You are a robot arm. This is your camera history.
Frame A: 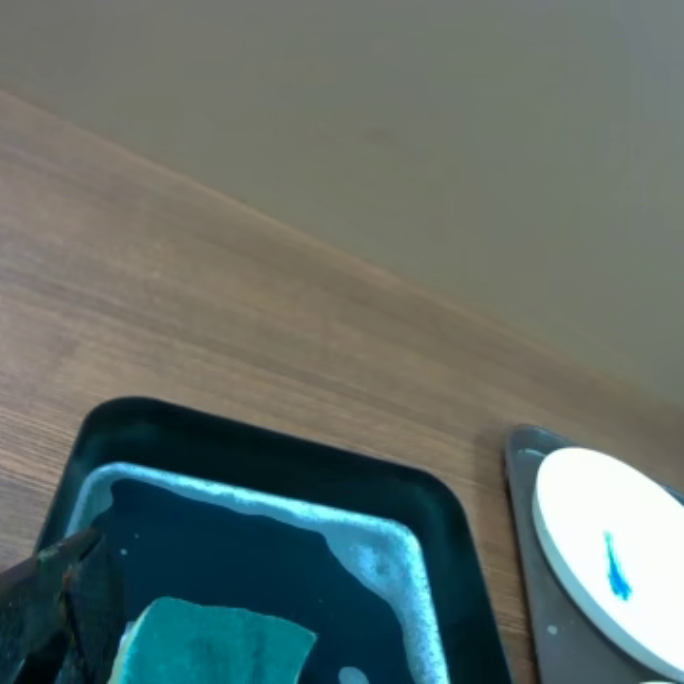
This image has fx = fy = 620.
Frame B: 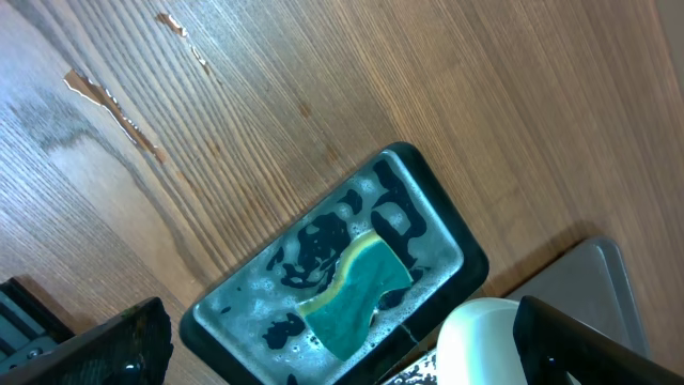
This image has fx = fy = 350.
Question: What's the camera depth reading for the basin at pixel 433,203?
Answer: ~38.0 centimeters

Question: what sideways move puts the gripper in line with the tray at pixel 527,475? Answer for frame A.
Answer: 7.2 centimeters to the right

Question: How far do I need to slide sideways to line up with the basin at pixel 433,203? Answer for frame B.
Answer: 9.9 centimeters to the right

